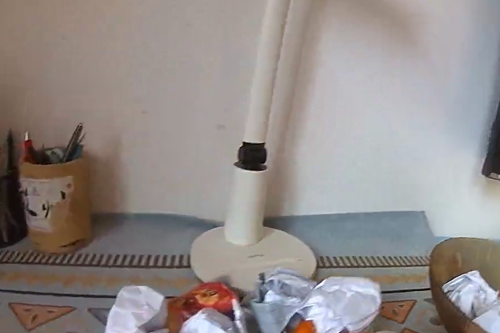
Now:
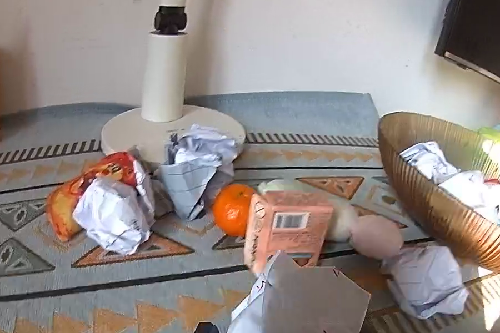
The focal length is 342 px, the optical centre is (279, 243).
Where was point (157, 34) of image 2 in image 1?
[241, 167]
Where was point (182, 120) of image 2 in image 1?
[261, 244]
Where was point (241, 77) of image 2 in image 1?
[312, 200]
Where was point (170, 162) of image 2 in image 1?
[261, 300]
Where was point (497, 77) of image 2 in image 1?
out of view
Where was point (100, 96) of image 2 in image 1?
[185, 210]
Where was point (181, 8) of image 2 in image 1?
[262, 144]
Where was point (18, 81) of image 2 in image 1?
[109, 186]
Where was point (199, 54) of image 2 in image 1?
[275, 180]
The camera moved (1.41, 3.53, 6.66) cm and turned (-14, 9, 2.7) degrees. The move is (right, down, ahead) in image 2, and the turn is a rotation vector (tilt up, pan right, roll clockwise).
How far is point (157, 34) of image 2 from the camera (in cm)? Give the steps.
Same point in image 1: (241, 167)
Lens distortion: too large to triangulate
Depth ≈ 28.4 cm
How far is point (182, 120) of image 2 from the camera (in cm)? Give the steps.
Same point in image 1: (261, 244)
Lens distortion: too large to triangulate
Depth ≈ 35.4 cm
